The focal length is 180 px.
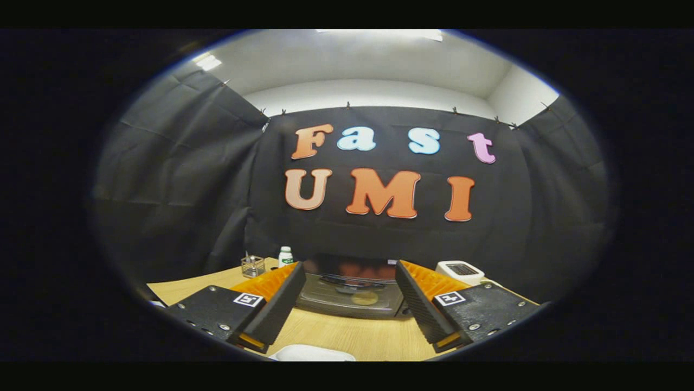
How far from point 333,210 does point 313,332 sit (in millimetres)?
752

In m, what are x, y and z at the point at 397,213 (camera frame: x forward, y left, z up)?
(0.943, -0.250, -0.065)

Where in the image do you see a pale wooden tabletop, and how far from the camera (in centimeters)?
(347, 334), 36.5 centimeters

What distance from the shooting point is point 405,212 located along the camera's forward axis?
93.5 cm

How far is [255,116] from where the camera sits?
103.6cm

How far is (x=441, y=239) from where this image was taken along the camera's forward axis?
2.906ft

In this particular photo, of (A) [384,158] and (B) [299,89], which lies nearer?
(A) [384,158]

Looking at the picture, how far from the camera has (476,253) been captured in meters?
0.83

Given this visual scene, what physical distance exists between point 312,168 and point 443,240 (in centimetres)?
91.2

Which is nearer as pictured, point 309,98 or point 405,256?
point 405,256

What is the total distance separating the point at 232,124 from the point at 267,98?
2.775 feet

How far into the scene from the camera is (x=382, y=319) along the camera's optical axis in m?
0.42

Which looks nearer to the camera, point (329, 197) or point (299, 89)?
point (329, 197)

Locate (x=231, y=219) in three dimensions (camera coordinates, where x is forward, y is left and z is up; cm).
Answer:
(104.4, 84.7, -13.3)

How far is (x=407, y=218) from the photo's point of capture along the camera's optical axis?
93.1cm

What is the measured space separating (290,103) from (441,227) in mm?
1674

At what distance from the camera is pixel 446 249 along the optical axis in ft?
2.87

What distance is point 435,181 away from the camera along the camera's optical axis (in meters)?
0.91
